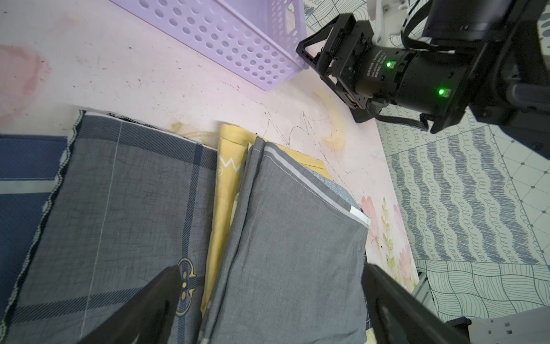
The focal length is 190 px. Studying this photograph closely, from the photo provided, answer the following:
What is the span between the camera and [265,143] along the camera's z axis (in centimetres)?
23.8

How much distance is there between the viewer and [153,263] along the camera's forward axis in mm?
158

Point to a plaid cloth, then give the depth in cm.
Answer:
(118,208), 15.2 cm

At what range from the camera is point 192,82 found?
0.800 feet

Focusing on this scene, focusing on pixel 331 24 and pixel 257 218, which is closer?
pixel 257 218

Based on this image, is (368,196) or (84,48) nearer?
(84,48)

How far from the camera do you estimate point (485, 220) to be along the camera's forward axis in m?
0.53

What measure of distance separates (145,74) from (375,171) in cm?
57.4

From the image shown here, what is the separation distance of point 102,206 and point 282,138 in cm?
24.6

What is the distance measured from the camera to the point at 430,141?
629 mm

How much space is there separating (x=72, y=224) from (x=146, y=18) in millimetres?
214

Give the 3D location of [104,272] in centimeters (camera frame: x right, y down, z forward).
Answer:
(-12.0, 7.1, 13.8)

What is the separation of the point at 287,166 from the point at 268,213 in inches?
2.39

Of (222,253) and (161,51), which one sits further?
(161,51)

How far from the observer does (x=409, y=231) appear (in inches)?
26.04

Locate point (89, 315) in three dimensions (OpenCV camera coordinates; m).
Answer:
(-0.122, 0.093, 0.129)

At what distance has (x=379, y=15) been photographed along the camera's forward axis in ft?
0.80

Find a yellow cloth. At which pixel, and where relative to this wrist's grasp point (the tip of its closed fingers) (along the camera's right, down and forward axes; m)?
(226, 179), offset (-0.051, -0.039, 0.115)

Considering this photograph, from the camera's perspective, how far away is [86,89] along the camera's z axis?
17.4 cm
